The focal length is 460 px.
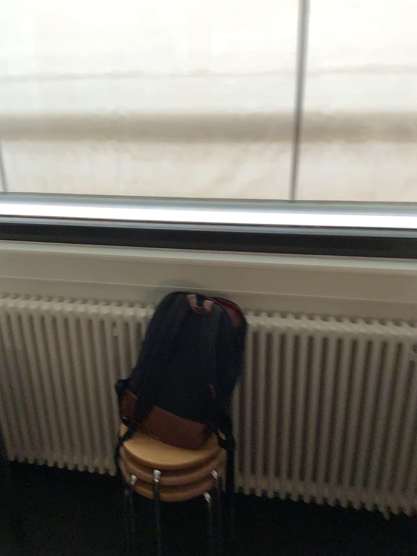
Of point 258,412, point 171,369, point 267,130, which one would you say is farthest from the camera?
point 258,412

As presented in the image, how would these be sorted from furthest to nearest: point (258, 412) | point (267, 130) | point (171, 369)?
point (258, 412), point (267, 130), point (171, 369)

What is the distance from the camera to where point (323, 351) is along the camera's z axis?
1593 mm

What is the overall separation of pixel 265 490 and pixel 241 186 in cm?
119

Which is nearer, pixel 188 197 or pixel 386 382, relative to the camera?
pixel 386 382

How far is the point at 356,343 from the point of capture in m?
1.55

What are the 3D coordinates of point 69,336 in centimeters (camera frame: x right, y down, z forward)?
(-51, 24, 171)

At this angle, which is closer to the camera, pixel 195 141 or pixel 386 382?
pixel 386 382

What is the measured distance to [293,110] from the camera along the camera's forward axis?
1581 mm

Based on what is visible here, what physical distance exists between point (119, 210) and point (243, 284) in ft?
1.85

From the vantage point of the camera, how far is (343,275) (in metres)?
1.49

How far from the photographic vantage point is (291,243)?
1.59 meters

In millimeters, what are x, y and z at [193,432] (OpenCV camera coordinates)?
(-42, 474, 1374)

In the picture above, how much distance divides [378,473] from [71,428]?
1.19 meters

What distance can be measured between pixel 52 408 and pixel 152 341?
0.71 metres

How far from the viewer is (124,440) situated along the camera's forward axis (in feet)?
4.79

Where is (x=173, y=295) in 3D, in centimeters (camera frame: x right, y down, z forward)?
(-11, 7, 146)

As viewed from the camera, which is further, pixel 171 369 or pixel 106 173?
pixel 106 173

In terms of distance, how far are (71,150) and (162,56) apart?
20.0 inches

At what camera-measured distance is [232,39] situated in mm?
1569

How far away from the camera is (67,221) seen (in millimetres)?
1725

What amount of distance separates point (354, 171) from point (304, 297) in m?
0.50

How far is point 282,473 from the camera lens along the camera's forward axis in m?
1.78
